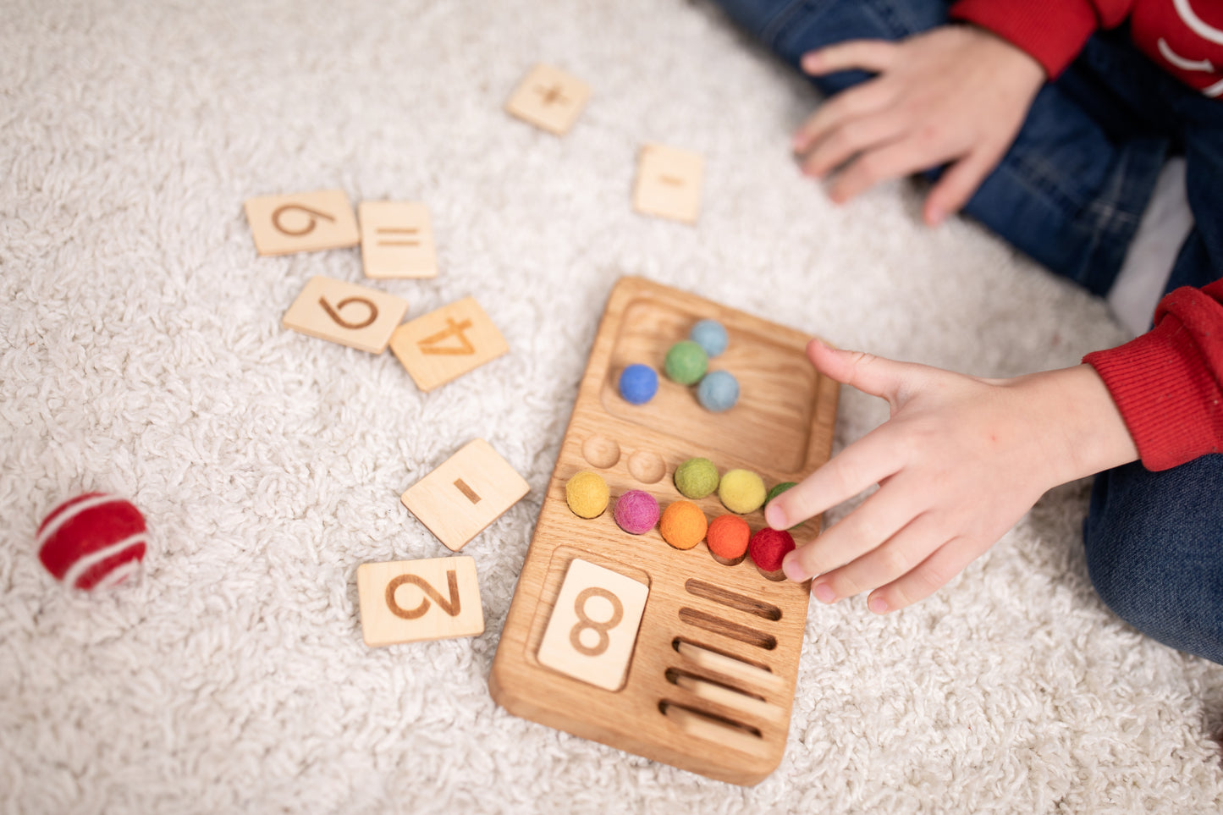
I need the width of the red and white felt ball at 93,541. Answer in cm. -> Close to 4.8 cm.
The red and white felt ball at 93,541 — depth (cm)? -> 38.3 cm or so.
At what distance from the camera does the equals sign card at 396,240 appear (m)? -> 0.513 m, roughly.
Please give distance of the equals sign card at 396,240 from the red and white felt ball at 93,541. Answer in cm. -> About 22.4 cm apart.
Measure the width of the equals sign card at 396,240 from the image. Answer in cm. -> I'd put it at 4.7 cm.
